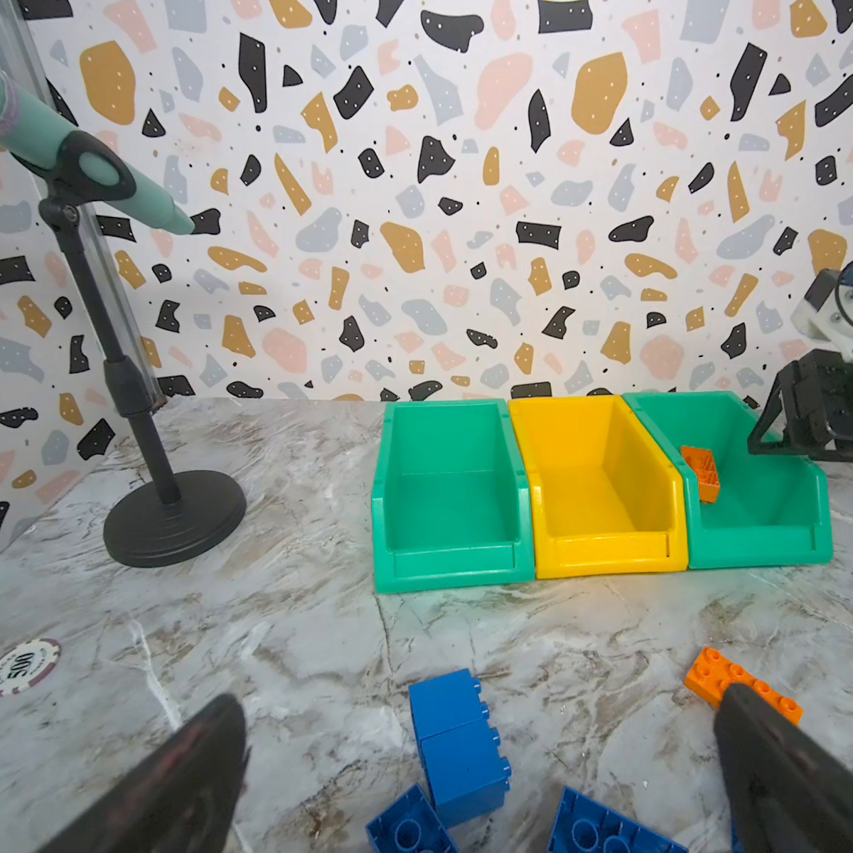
Question: For alignment with the blue brick located at [459, 745], what lateral step should the arm take?
Answer: Left: 1.1 centimetres

Question: in gripper frame, up/down to the blue brick located at [459, 745]?
Answer: Down: 16.6 centimetres

Question: Tell me how much farther the gripper must advance to line up with the blue brick located at [459, 745].
Answer: ~10.0 centimetres

